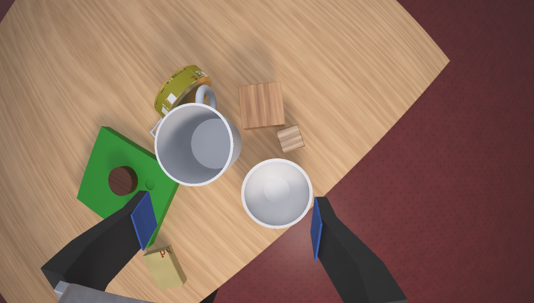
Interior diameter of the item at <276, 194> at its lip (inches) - 3.6 inches
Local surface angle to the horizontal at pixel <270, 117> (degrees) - 0°
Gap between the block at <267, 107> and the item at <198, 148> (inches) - 0.3 inches
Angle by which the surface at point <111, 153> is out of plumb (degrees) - 90°
